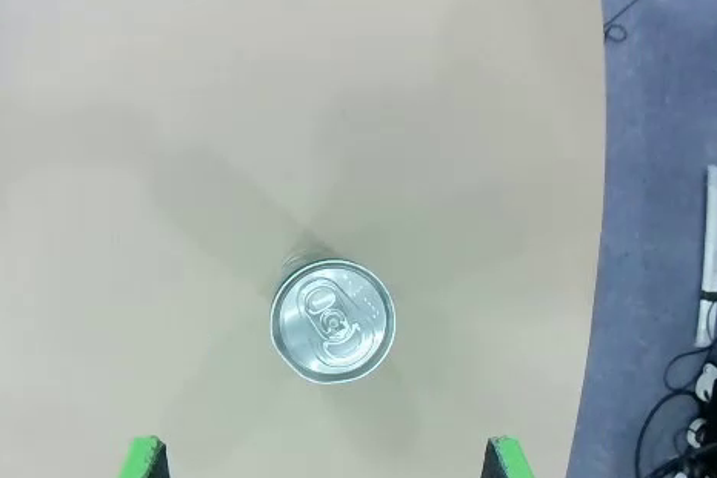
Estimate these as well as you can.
> Hey, how wide's the can located at (333, 317)?
About 52 mm across.
> How far into the scene is the can located at (333, 317), counting from the camera?
The depth is 233 mm.
